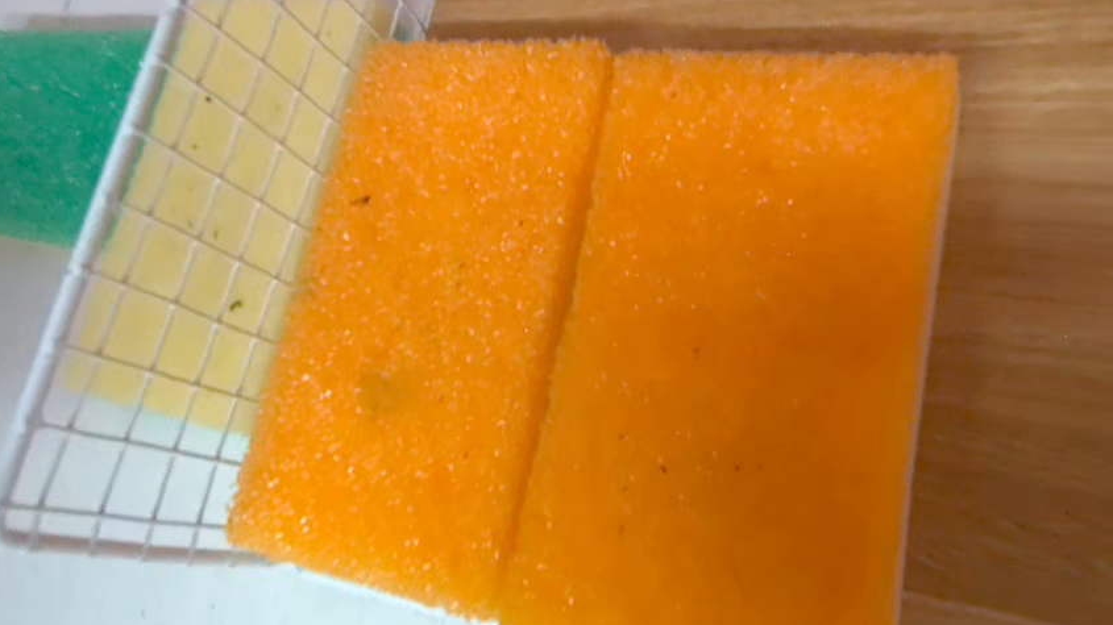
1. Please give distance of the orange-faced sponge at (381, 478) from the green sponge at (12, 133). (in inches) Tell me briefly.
Roughly 7.6 in in a straight line.
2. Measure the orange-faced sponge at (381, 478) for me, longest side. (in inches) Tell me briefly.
Estimated 4.5 in.
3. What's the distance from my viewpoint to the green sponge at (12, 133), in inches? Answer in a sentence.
The camera is 11.2 in from the green sponge at (12, 133).
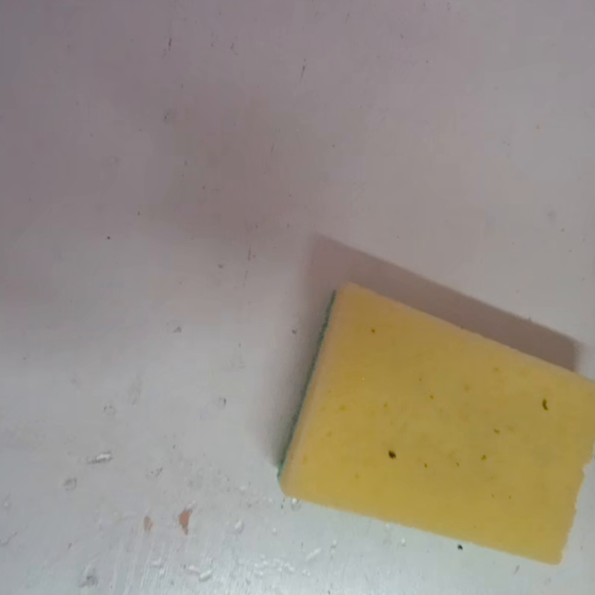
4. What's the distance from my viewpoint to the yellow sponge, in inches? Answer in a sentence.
The camera is 7.1 in from the yellow sponge.
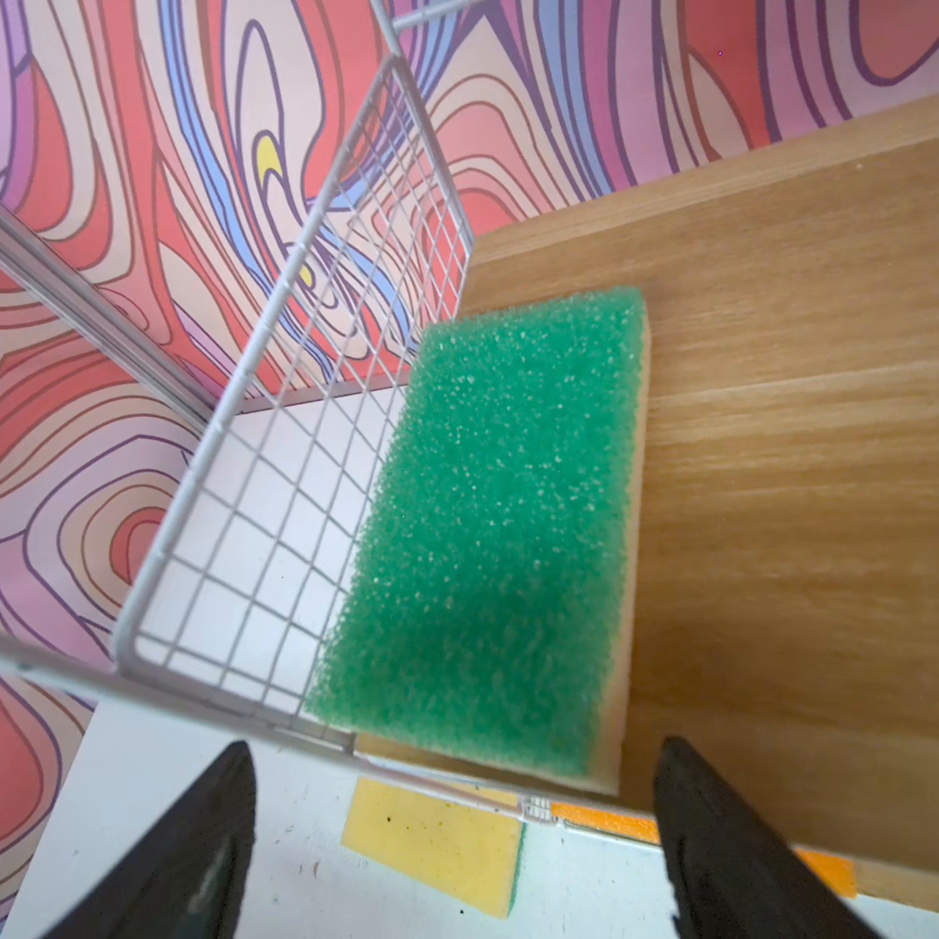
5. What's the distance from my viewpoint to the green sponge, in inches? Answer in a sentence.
The camera is 4.3 in from the green sponge.
